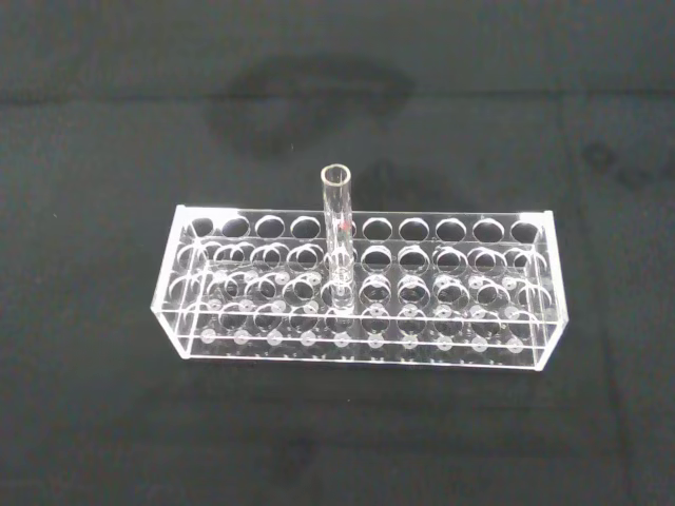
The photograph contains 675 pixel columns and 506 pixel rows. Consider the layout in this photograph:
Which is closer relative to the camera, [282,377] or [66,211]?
[282,377]

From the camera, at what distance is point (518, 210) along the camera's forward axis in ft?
1.680

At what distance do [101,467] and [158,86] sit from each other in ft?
1.154

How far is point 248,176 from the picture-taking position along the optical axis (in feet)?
1.782

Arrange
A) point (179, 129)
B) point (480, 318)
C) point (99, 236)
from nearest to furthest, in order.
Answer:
point (480, 318), point (99, 236), point (179, 129)

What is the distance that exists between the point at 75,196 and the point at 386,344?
29.0cm

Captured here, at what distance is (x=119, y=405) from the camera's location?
0.438 m

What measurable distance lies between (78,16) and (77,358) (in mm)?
394

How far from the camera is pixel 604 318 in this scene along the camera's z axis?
458mm

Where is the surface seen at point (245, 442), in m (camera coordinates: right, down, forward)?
(-0.062, 0.122, 0.420)

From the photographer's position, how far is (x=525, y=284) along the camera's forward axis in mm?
439

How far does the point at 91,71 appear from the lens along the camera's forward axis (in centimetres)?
62.4

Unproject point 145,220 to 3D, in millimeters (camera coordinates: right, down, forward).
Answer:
(-158, -27, 522)

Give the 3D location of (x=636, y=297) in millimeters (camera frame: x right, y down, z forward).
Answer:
(212, 31, 466)

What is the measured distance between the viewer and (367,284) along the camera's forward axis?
430 mm

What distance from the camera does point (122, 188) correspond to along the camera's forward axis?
0.542m

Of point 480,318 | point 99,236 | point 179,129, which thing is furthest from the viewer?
point 179,129

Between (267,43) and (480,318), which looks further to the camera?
(267,43)

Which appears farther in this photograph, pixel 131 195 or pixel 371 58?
pixel 371 58

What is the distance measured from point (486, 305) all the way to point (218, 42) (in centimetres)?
38.5

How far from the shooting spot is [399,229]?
44.8 centimetres

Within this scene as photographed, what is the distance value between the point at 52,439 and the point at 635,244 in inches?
17.18

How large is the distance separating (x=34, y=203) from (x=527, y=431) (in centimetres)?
42.2
